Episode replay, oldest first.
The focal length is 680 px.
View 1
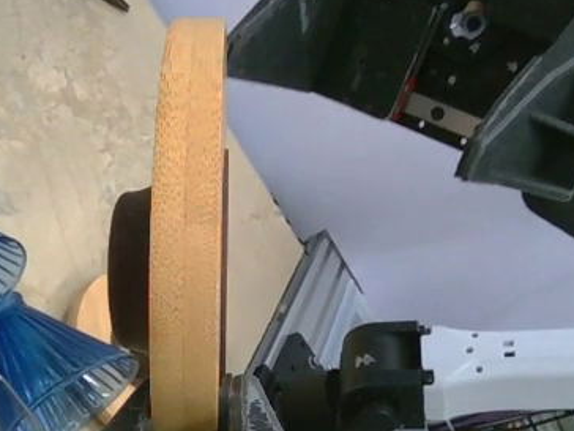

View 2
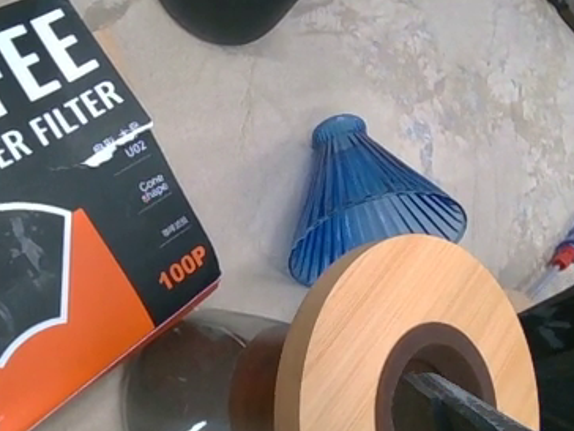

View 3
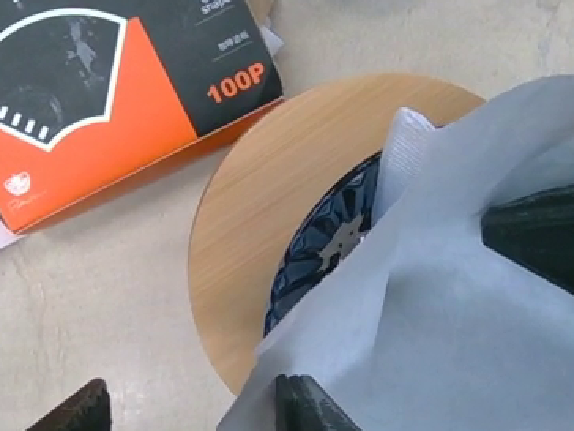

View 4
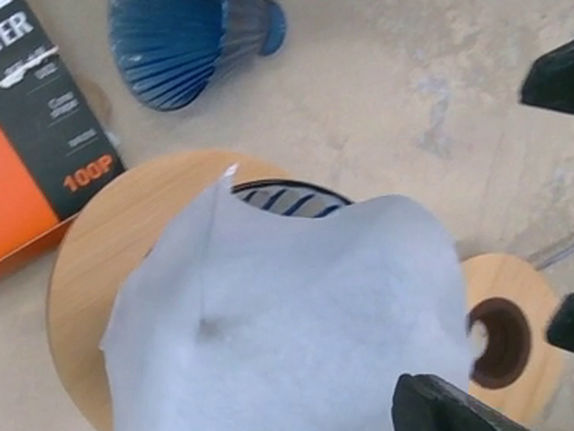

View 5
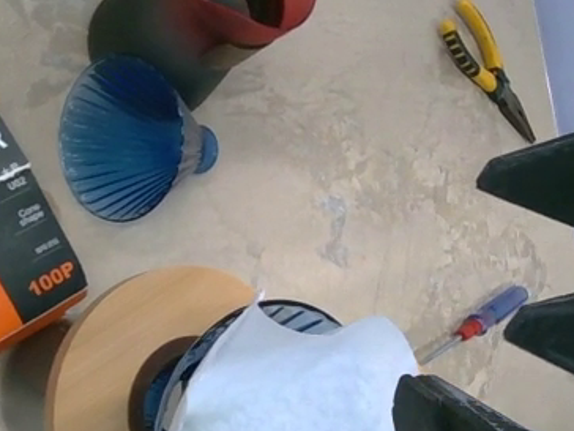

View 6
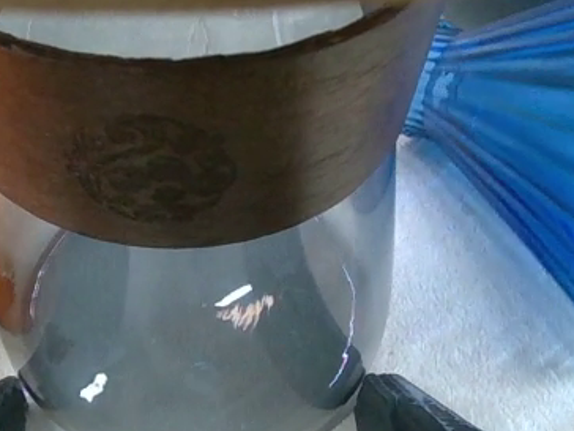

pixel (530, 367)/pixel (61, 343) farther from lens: pixel (530, 367)
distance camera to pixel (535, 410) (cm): 15
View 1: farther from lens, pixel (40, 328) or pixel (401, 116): pixel (40, 328)
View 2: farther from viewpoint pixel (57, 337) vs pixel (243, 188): pixel (243, 188)
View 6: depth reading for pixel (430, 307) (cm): 17
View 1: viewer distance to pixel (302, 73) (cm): 28
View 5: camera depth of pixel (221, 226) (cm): 47
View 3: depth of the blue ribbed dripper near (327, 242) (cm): 20
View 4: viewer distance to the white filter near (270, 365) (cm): 16
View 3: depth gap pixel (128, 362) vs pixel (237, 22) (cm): 6
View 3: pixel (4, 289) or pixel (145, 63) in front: pixel (145, 63)
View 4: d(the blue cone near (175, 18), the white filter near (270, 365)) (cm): 28
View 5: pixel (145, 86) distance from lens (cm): 40
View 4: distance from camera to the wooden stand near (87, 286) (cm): 23
